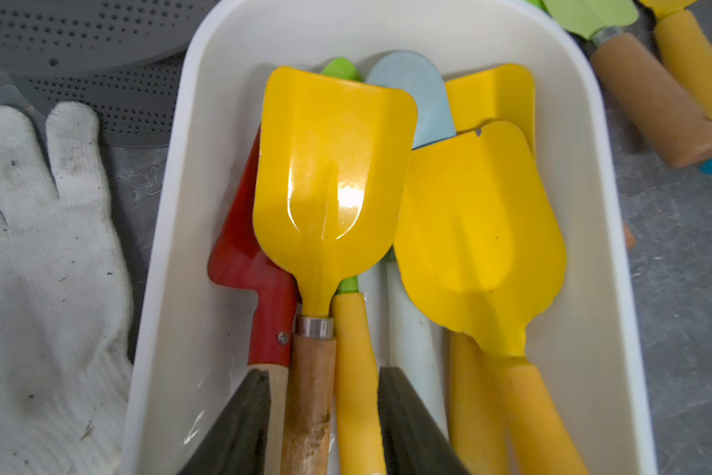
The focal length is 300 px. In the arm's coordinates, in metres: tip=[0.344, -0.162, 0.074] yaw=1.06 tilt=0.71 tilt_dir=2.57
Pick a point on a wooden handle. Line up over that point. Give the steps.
Wooden handle: pixel (310, 396)
Spot straight below the gripper: (316, 364)
Offset right in the image ≈ -0.002 m
Offset up in the image ≈ -0.011 m
Image right, in the arm's axes = (cos(yaw), sin(yaw)) = (cos(1.06), sin(1.06)) = (0.489, 0.872)
Image up, in the arm's axes = (-sin(yaw), cos(yaw)) = (-0.872, 0.489)
Move = offset right * image right + offset up * image up = -0.002 * (0.489, 0.872) + (-0.011) * (-0.872, 0.489) = (0.009, -0.007) m
Target = tip + move = (0.344, -0.162) + (0.009, -0.007) = (0.353, -0.169) m
Length of the move = sqrt(0.009^2 + (-0.007)^2) = 0.011 m
Lined up to begin with (within 0.02 m)? 0.011 < 0.02, so yes
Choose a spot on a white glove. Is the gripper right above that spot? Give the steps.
White glove: pixel (3, 260)
Spot straight below the gripper: (316, 364)
Offset right in the image ≈ -0.156 m
Offset up in the image ≈ 0.042 m
Image right, in the arm's axes = (cos(yaw), sin(yaw)) = (cos(1.06), sin(1.06)) = (0.489, 0.872)
Image up, in the arm's axes = (-sin(yaw), cos(yaw)) = (-0.872, 0.489)
Move = offset right * image right + offset up * image up = -0.156 * (0.489, 0.872) + 0.042 * (-0.872, 0.489) = (-0.113, -0.115) m
Target = tip + move = (0.344, -0.162) + (-0.113, -0.115) = (0.231, -0.277) m
Length of the move = sqrt((-0.113)^2 + (-0.115)^2) = 0.161 m
Lined up (within 0.02 m)? 0.161 >= 0.02, so no
